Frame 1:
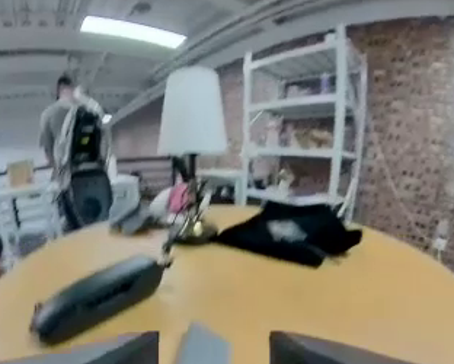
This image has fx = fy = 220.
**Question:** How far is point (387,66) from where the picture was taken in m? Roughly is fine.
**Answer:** ~1.8 metres

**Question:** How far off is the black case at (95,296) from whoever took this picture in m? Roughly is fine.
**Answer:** ~0.2 metres

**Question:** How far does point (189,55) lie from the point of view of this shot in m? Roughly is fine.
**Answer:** ~3.4 metres

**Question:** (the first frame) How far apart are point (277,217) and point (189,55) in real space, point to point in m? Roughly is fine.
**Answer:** ~3.6 metres

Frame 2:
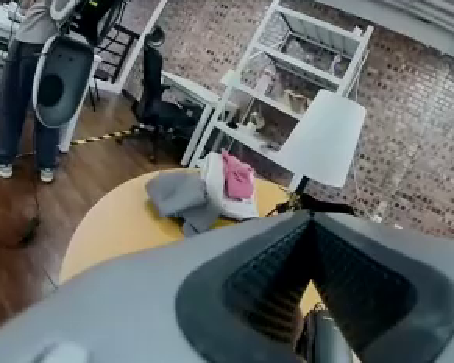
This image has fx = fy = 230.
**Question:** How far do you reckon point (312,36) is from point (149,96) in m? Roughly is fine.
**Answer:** ~1.8 metres

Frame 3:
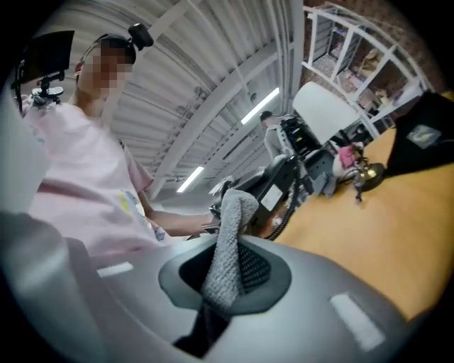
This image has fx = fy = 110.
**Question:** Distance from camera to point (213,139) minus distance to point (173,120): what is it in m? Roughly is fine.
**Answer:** ~1.3 metres

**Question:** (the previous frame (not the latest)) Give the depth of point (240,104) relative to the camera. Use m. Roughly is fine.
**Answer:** ~2.7 metres

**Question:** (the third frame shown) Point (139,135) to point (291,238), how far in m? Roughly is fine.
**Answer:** ~2.6 metres

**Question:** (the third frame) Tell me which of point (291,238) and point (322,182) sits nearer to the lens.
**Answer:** Point (291,238)

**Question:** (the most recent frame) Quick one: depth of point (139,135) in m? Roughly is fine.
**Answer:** ~1.6 metres

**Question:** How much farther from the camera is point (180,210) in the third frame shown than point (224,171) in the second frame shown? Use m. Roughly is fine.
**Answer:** 3.1 metres

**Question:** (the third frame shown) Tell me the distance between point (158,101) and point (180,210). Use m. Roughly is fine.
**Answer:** ~3.5 metres

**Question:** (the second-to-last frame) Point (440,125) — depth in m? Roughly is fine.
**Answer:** ~1.7 metres

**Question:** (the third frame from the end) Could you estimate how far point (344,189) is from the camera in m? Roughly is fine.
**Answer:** ~2.2 metres

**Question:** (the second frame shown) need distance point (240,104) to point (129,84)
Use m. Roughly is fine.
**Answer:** ~2.0 metres

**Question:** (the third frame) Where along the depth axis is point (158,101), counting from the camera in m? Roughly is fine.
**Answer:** ~1.4 metres

